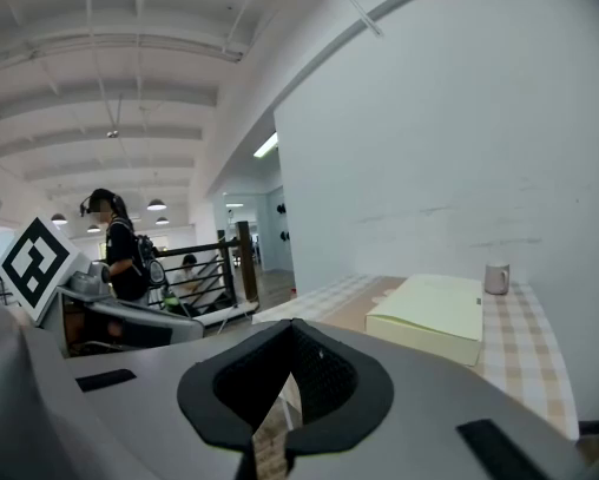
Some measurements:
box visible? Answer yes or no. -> yes
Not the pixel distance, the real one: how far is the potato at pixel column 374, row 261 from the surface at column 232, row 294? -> I can't tell, because I don't see any potato.
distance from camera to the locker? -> This photo doesn't show any locker.
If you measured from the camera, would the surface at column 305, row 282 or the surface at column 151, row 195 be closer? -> the surface at column 305, row 282
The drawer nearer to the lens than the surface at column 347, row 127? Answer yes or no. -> No drawer in view, so I can't say.
